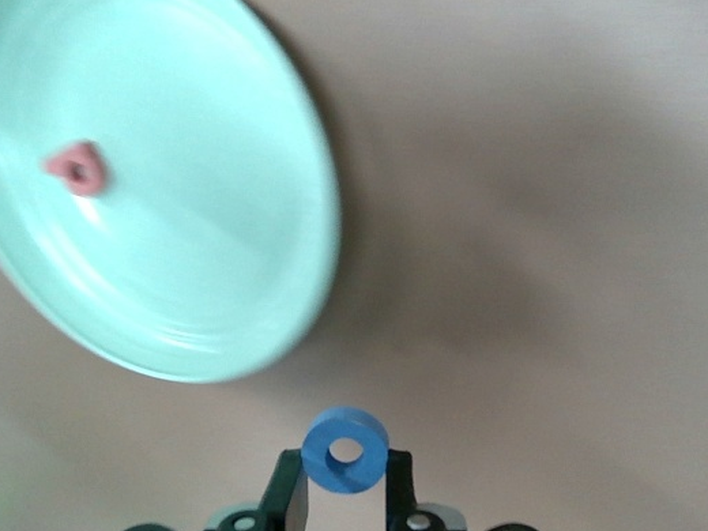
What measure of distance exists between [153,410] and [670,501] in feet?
0.951

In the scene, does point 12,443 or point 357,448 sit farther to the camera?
point 12,443

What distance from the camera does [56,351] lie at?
0.340 m

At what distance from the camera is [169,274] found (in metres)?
0.273

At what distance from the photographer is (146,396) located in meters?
0.328

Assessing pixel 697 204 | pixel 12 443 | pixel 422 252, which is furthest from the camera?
pixel 12 443

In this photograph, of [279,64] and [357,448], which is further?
[279,64]

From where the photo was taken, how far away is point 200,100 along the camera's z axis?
23.2 centimetres

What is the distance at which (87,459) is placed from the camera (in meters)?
0.375

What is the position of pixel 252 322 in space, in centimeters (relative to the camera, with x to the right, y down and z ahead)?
(-4.9, 2.8, 25.8)

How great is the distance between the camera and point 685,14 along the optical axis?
167 mm

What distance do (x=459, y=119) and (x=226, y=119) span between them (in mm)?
100

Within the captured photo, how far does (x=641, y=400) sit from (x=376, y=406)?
0.125 metres

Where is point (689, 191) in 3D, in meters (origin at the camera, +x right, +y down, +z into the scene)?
(0.122, -0.027, 0.186)

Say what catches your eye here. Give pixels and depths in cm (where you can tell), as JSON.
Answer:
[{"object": "green plate", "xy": [230, 317], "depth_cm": 26.6}, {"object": "blue ring", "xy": [346, 452]}, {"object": "pink letter", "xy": [76, 170], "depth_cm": 26.7}]

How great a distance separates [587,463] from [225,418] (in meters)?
0.200

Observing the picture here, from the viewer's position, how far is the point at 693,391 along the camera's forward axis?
8.35 inches

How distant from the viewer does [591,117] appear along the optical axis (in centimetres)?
18.8
